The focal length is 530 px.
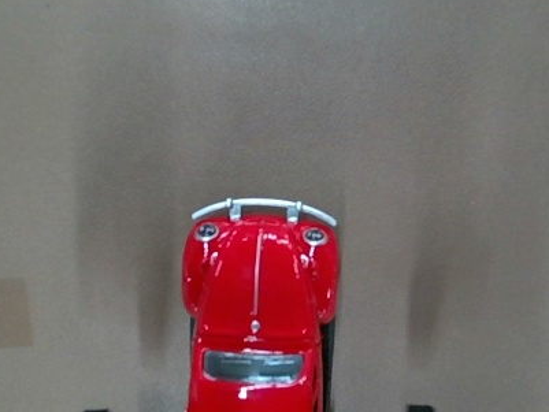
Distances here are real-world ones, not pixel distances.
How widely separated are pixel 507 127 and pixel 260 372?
0.333 ft

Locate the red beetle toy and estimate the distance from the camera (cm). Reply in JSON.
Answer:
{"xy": [255, 385], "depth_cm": 13.7}

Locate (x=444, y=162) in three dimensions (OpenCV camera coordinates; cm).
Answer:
(5.2, -1.3, 15.9)

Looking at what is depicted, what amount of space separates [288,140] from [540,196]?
0.258 ft

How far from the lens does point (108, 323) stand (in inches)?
6.69

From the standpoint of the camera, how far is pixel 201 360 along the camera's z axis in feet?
0.461

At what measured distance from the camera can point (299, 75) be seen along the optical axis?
0.159 metres

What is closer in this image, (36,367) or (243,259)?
(243,259)

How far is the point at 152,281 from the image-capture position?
0.168 m

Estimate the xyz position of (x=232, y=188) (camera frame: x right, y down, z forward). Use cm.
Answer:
(-1.3, -0.5, 16.4)

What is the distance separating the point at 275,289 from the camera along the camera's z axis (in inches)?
5.58

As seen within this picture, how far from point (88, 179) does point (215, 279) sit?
0.055 m

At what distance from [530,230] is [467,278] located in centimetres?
2.4

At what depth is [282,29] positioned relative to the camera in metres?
0.158

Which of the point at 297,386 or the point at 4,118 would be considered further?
the point at 4,118

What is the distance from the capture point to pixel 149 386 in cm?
17.1

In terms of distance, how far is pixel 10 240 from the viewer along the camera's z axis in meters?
0.169
